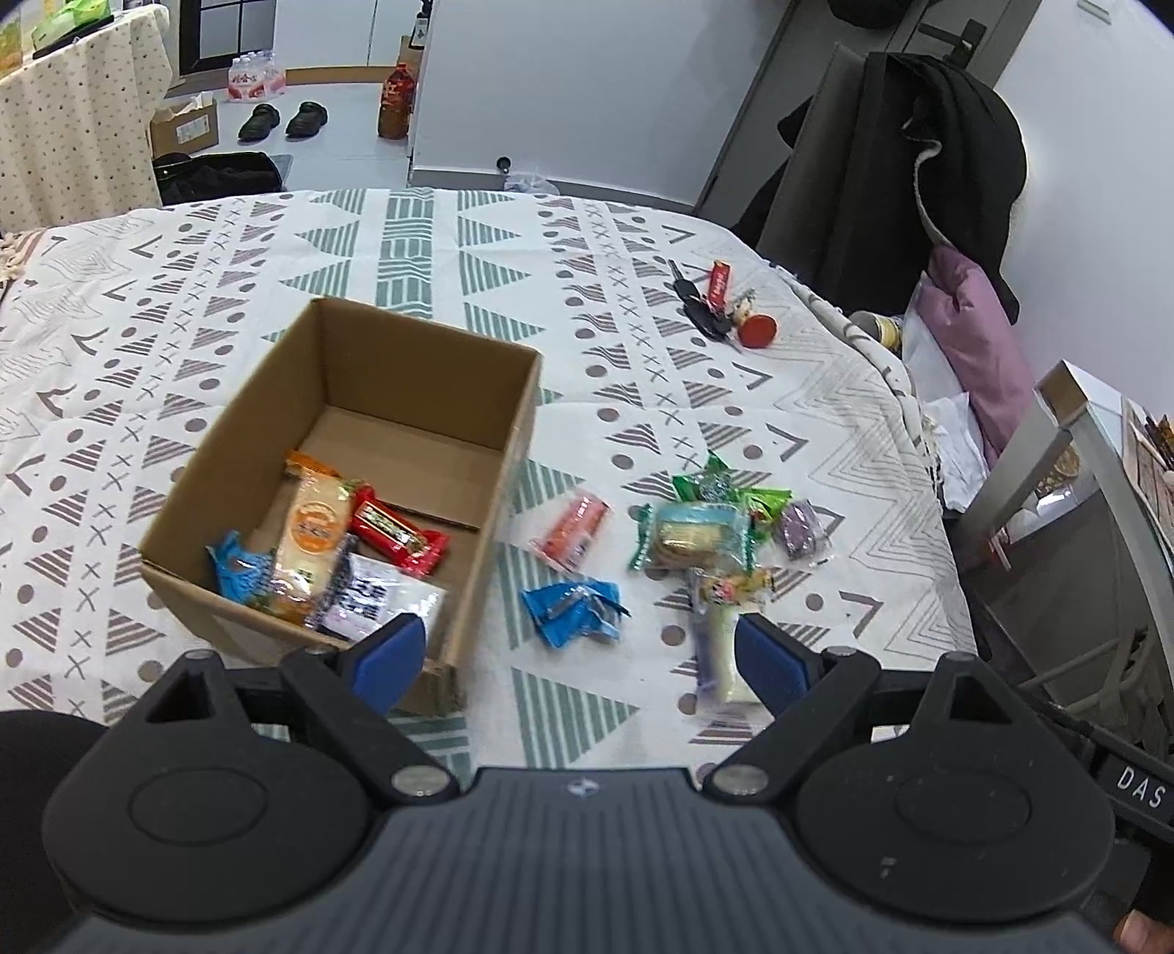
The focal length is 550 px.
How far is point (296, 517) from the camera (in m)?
0.280
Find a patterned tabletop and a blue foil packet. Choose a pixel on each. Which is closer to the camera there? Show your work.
Patterned tabletop: pixel (661, 309), depth: about 54.3 cm
Blue foil packet: pixel (573, 611), depth: about 31.1 cm
Compare the depths: 31.1 < 54.3
Closer to the camera: blue foil packet
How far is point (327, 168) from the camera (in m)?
1.398
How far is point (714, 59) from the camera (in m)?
1.183
